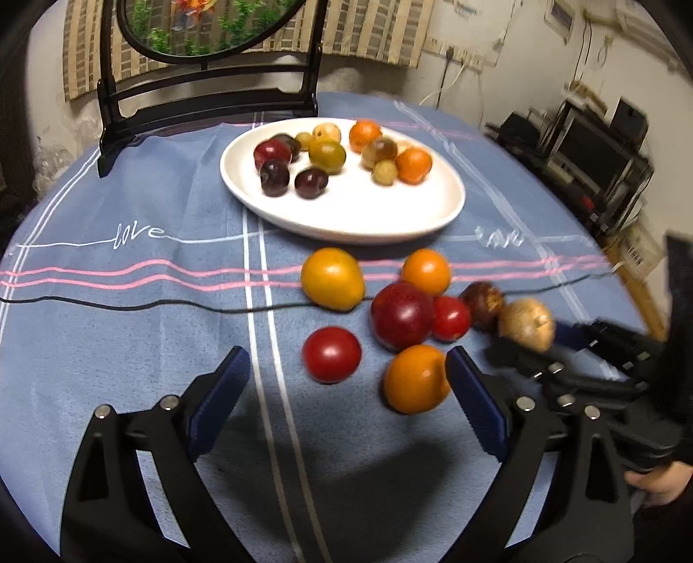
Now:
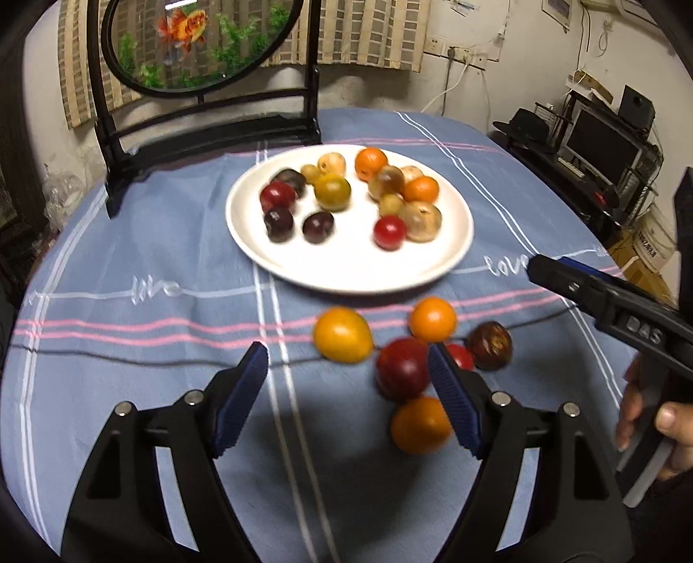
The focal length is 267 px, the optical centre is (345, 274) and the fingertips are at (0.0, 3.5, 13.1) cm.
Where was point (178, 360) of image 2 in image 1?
[154, 302]
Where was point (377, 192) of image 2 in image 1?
[371, 158]
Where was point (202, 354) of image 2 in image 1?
[180, 295]
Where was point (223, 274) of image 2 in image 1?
[210, 223]
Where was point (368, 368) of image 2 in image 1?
[359, 318]
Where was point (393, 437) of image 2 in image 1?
[387, 395]
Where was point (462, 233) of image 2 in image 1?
[454, 198]
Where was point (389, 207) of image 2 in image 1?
[382, 173]
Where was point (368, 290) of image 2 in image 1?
[361, 234]
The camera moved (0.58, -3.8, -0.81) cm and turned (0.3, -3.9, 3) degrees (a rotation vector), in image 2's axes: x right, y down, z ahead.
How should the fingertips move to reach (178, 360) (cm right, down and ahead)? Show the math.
Match in image 1: (154, 302)
Lens distortion: too large to triangulate
Depth: about 16.3 cm
Right of the camera: about -12.5 cm
Down from the camera: about 6.4 cm
Offset = (right, down, depth) - fingertips = (-12.5, 6.4, 16.3) - (0.0, 3.5, 13.1) = (-12.5, 2.9, 3.2) cm
If I closed now, would that point be between the fingertips? no
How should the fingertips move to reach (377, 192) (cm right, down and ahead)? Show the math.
Match in image 1: (371, 158)
Lens distortion: too large to triangulate
Depth: about 28.2 cm
Right of the camera: about 3.5 cm
Down from the camera: about -9.0 cm
Offset = (right, down, depth) - fingertips = (3.5, -9.0, 28.2) - (0.0, 3.5, 13.1) = (3.5, -12.5, 15.1) cm
If I closed now, would that point be between the fingertips? no
